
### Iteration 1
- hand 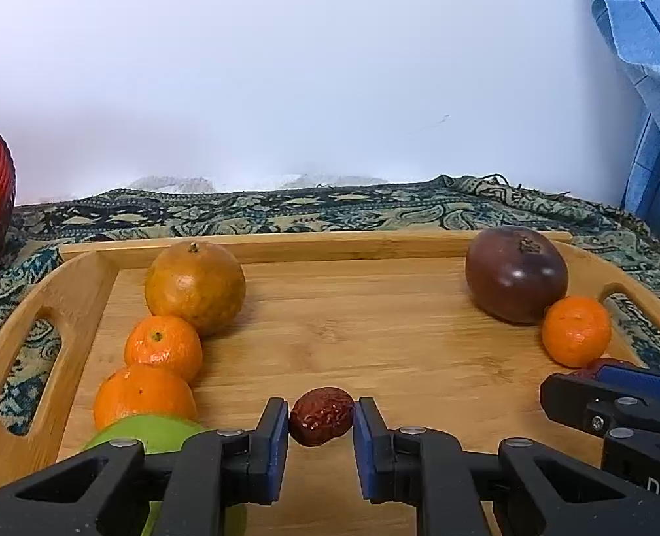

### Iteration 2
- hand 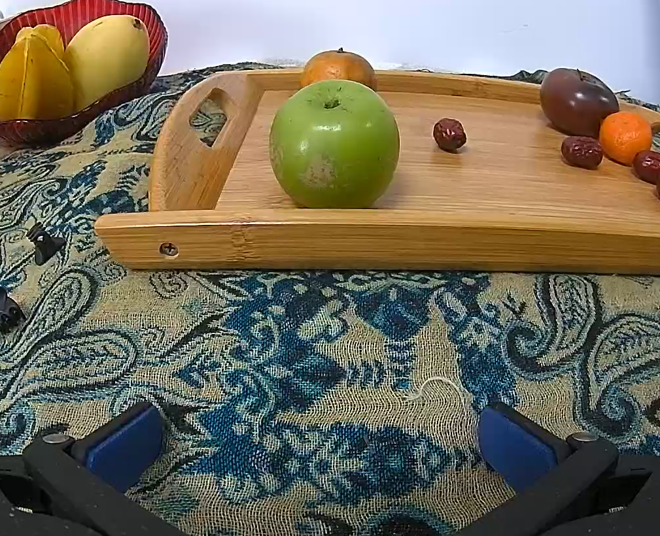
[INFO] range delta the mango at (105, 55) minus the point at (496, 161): 7cm.
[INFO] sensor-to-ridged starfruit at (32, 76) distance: 31cm.
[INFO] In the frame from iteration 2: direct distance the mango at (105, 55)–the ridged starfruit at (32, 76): 7cm.
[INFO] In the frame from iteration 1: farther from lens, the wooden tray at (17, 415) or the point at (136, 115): The point at (136, 115).
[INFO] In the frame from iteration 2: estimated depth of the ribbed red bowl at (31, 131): 35cm.
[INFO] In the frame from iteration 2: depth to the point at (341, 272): 20cm.
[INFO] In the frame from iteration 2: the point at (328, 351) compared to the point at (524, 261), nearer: The point at (328, 351).
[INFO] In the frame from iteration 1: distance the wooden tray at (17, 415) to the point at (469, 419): 22cm.
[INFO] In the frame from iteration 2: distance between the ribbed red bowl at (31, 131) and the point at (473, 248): 36cm.
